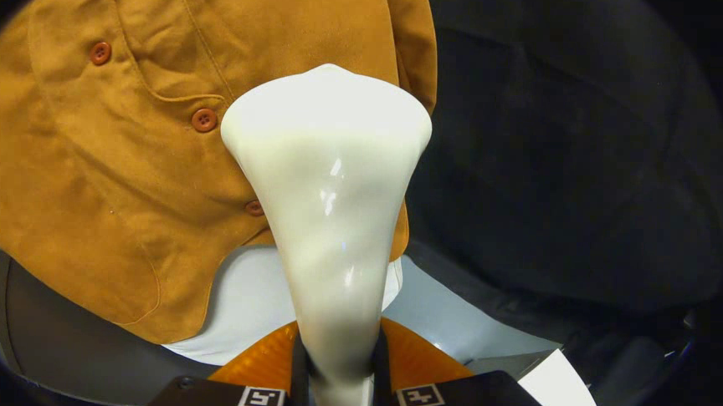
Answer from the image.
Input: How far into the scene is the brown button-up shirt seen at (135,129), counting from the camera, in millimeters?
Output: 102 millimeters.
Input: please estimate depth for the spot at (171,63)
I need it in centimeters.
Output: 9.8 centimeters.
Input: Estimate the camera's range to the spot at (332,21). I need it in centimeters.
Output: 12.7 centimeters.
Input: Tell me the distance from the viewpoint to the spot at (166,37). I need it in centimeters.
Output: 8.5 centimeters.
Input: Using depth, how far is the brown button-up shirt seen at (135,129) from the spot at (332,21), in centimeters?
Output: 13.1 centimeters.
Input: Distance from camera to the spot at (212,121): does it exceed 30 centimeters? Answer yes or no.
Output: No.
